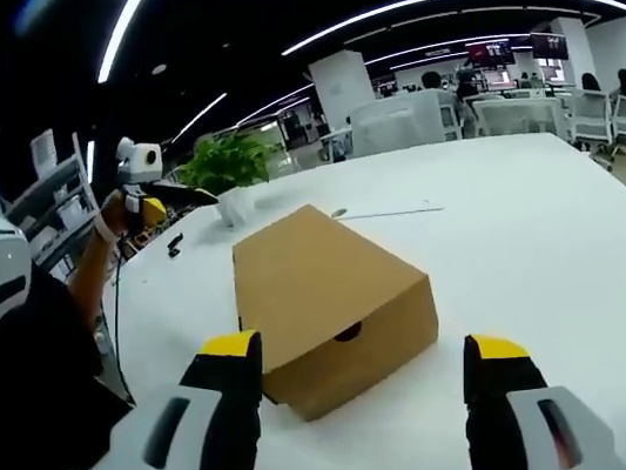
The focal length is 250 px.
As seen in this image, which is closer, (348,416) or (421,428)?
(421,428)

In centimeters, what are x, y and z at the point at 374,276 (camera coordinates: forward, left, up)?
(19.5, -4.9, -3.4)

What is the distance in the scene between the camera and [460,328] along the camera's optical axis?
0.206 m

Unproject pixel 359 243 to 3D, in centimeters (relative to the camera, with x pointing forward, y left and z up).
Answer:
(25.2, -4.8, -0.9)

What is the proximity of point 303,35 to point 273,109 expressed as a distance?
86.12 inches

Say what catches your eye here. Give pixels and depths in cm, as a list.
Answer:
- green plant (230,160): 77.5 cm

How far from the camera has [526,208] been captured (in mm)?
302

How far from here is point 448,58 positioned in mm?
3876

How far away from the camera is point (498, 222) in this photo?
0.312 meters

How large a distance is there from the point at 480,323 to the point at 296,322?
0.183 m

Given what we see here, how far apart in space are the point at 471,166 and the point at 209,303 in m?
0.714

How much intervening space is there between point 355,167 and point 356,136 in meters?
0.319

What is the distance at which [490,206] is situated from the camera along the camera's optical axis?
0.357m

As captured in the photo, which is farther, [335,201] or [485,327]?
[335,201]

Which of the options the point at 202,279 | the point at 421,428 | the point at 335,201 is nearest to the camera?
the point at 421,428

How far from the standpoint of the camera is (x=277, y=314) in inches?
7.95

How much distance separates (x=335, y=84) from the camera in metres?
4.529

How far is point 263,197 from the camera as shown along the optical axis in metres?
1.055
